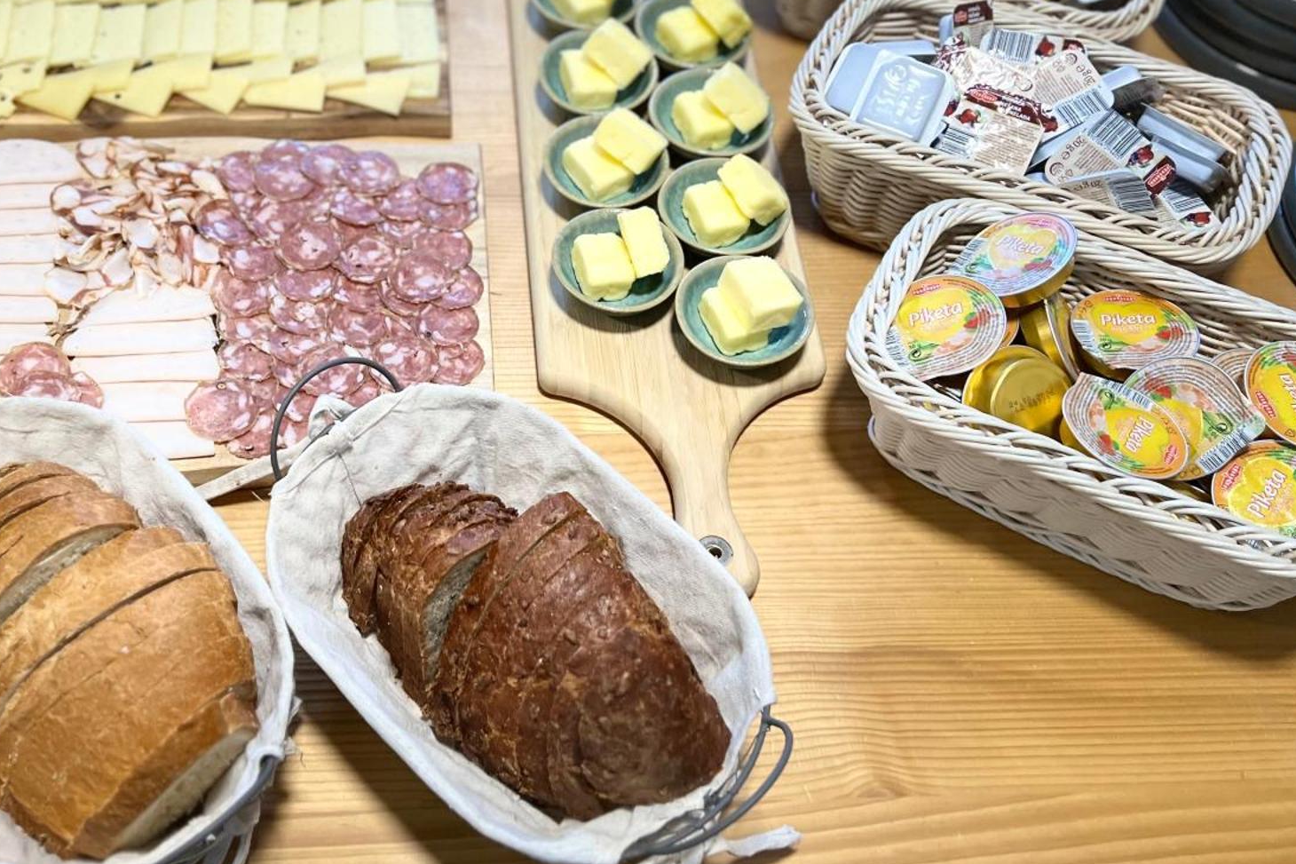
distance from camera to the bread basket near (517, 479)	83.6 cm.
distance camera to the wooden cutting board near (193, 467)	90.6 cm.
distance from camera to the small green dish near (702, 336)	94.1 cm.
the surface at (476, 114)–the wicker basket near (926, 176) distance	30.3 cm.
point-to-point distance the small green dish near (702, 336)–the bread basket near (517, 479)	16.6 cm.
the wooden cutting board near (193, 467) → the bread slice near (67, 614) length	18.1 cm.
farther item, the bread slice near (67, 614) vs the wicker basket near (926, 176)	The wicker basket.
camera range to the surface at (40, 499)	77.7 cm.
